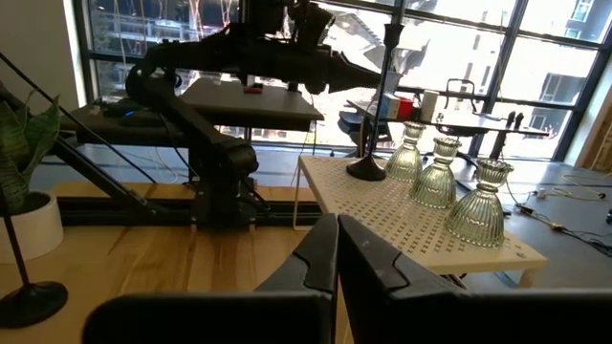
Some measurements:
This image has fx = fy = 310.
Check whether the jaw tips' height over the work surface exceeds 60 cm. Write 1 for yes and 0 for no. 0
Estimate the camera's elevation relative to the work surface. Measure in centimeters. approx. 35 cm
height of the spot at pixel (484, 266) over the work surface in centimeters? approx. 15 cm
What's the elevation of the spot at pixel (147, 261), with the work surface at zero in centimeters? approx. 0 cm
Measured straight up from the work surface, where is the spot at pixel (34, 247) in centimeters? approx. 2 cm
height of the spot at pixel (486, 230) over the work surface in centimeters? approx. 17 cm
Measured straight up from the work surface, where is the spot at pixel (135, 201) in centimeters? approx. 5 cm
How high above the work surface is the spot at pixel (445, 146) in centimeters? approx. 24 cm
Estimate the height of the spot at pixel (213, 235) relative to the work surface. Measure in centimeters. approx. 0 cm
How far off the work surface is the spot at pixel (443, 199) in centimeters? approx. 17 cm
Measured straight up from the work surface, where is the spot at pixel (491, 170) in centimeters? approx. 24 cm
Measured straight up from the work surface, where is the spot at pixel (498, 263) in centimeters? approx. 15 cm
